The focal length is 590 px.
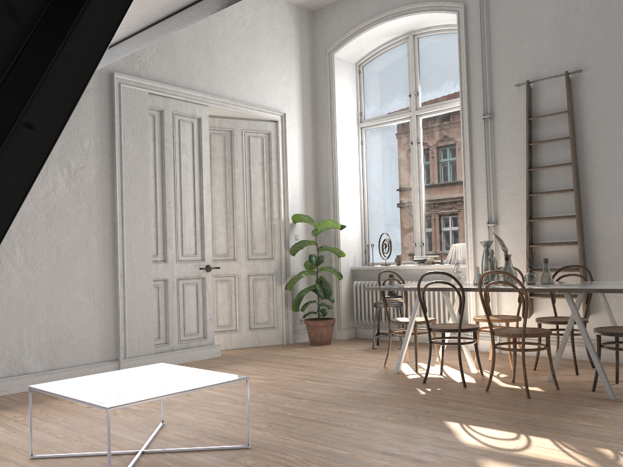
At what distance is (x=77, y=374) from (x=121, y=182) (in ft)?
6.08

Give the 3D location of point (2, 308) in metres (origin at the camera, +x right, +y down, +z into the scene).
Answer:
(-2.58, 0.62, 4.91)

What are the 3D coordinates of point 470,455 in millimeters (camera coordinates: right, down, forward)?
(817, 1144, 3006)

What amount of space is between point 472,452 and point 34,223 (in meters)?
4.06

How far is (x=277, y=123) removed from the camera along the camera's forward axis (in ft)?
24.5

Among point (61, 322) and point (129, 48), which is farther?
point (61, 322)

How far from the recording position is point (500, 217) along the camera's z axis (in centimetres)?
622

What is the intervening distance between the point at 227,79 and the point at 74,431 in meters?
4.44

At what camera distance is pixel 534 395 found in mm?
4246

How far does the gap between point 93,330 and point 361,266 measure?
370 centimetres

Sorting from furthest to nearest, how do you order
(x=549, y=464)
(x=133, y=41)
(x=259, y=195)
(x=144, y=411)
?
(x=259, y=195), (x=144, y=411), (x=133, y=41), (x=549, y=464)

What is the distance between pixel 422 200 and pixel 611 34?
2.76 metres

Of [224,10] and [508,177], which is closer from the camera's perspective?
[508,177]

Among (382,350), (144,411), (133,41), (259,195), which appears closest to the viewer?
(133,41)

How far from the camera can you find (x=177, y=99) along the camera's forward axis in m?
6.39

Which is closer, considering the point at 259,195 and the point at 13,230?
the point at 13,230

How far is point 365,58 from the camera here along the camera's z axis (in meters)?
8.03

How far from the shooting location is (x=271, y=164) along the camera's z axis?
7.40 meters

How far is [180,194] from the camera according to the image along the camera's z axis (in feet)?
20.8

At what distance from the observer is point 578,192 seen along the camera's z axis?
565 centimetres

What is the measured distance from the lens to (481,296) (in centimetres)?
448

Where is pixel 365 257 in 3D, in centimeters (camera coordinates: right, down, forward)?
(74, 32, 800)

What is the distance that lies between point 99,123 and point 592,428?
15.9ft
